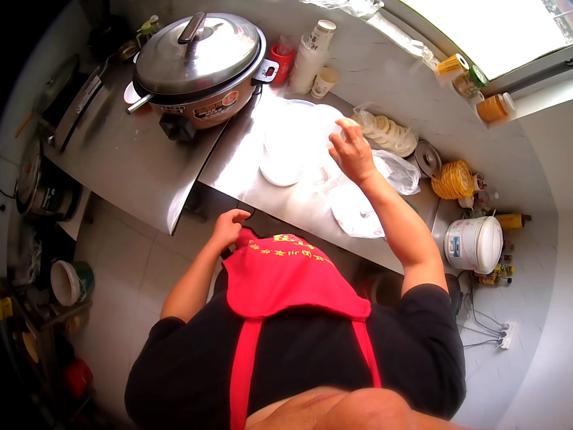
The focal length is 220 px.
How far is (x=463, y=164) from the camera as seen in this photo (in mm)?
784

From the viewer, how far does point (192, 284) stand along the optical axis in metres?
0.427

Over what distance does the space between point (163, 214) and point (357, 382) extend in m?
0.830

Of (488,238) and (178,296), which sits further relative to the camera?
(488,238)

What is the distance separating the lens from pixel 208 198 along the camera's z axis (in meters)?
1.334

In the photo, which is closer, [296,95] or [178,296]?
[178,296]

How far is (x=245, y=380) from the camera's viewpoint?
16.1 centimetres

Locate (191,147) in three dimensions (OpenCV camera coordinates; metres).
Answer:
(-0.399, -0.280, 0.825)

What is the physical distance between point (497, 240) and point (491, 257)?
0.087m

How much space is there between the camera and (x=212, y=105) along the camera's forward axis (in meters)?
0.559

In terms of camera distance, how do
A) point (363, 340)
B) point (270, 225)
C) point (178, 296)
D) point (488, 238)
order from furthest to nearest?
point (270, 225)
point (488, 238)
point (178, 296)
point (363, 340)

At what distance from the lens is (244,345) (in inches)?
7.80

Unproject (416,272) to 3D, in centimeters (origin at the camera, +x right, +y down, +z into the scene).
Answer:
(23.1, 10.2, 33.4)

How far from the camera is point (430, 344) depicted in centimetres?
19.2

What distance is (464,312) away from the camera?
91.9cm

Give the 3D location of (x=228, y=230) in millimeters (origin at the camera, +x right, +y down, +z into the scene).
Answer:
(-147, 39, 544)

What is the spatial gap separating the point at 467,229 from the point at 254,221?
1.146 meters

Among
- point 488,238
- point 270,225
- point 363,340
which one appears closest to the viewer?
point 363,340

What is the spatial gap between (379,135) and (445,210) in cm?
55.5

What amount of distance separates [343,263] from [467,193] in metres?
1.051

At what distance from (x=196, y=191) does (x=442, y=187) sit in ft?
4.440

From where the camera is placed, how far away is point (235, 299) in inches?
10.55

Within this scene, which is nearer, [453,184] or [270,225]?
[453,184]
